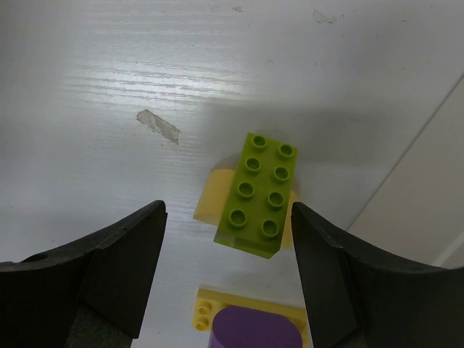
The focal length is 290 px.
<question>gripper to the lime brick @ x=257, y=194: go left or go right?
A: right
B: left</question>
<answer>A</answer>
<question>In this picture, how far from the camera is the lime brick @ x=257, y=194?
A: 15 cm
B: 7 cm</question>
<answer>A</answer>
